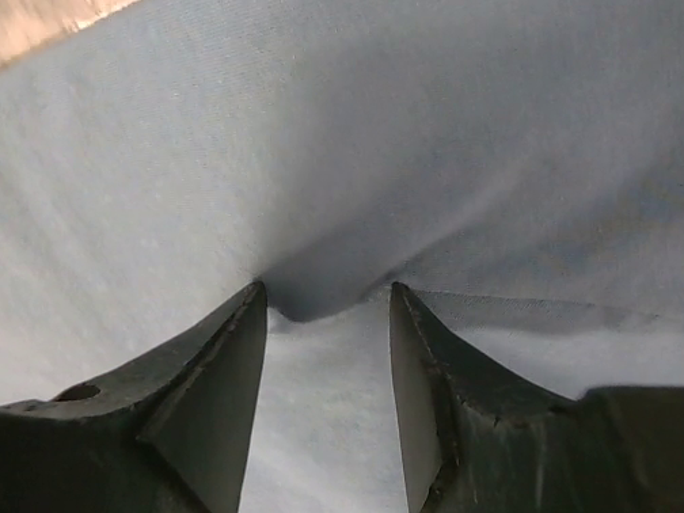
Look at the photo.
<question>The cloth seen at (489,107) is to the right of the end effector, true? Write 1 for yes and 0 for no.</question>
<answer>1</answer>
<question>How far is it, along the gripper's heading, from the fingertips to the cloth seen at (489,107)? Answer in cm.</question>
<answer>~1.8 cm.</answer>
